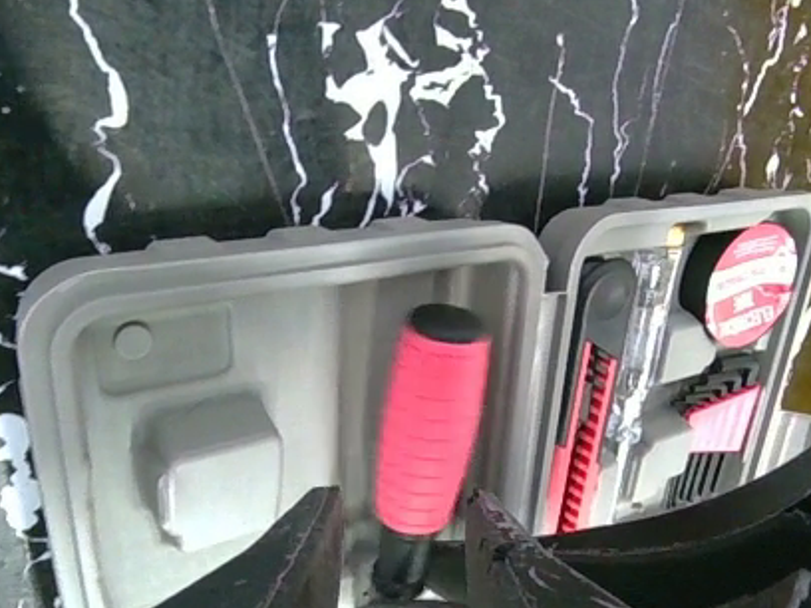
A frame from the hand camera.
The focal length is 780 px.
- Report fingertip-to-round tape measure near x=750, y=283 range.
- 6.4 in.
